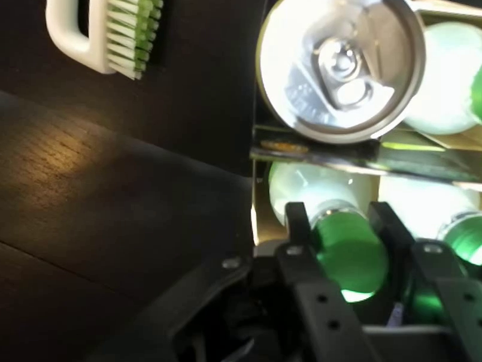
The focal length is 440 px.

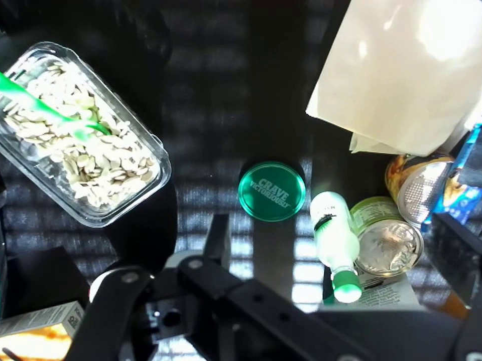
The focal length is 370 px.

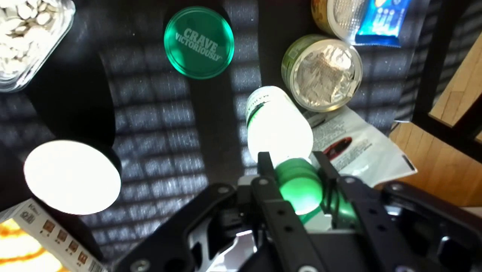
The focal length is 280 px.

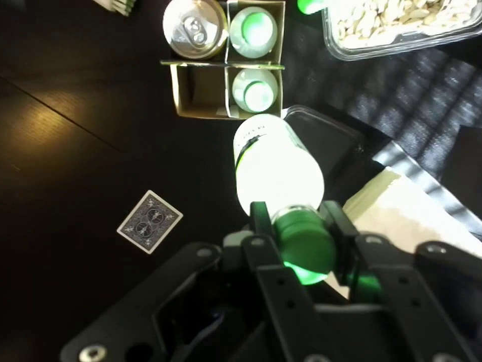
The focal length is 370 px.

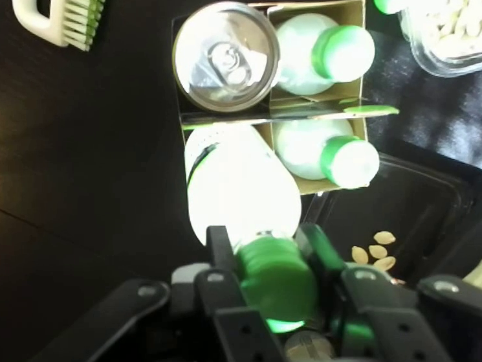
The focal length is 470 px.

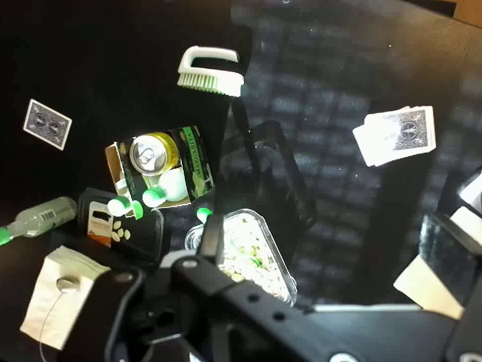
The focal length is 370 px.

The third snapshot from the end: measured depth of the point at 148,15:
18.2 inches.
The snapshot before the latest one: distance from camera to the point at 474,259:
16.7 inches.
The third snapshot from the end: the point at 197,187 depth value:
21.2 inches.
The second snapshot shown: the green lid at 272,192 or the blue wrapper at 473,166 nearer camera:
The blue wrapper.
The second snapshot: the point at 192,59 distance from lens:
16.7 inches.
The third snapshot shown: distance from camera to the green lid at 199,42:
13.8 inches.
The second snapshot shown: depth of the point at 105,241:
21.8 inches.
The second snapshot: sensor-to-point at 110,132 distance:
16.9 inches.
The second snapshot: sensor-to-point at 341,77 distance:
16.1 inches.
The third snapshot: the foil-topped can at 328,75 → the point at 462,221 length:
9.7 inches.
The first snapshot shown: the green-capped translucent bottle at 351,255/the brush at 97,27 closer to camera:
The green-capped translucent bottle.
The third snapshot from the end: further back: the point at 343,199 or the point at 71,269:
The point at 71,269.
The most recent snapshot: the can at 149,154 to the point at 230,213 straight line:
7.3 inches.
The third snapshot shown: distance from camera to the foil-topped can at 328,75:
12.7 inches.
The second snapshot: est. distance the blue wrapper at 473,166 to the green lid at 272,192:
9.0 inches.
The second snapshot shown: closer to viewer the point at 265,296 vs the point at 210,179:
The point at 265,296.
